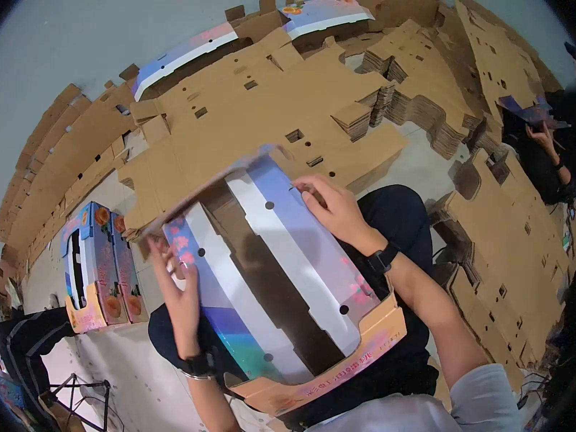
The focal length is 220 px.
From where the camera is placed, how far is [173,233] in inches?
14.25

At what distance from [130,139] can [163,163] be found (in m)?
0.53

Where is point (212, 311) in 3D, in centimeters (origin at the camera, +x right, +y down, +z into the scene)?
(-11.8, 15.2, 31.3)

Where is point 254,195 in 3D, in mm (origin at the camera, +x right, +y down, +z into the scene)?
(-54, -33, 359)

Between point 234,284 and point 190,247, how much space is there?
0.331 feet

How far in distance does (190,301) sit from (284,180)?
0.808 ft

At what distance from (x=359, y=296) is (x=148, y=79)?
0.91m

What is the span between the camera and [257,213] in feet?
1.15

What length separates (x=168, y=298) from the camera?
0.945 feet

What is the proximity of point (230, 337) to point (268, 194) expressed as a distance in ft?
0.79

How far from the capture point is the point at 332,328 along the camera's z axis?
0.948 ft

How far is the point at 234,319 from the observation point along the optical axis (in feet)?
1.00

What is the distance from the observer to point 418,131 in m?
0.65

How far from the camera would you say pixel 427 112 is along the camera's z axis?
594 mm

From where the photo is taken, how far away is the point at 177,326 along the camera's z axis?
0.28m

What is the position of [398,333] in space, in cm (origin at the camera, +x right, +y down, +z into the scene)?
(16.3, 17.4, 26.2)

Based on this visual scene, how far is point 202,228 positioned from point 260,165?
14.9 cm

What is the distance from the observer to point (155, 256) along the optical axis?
0.919 ft
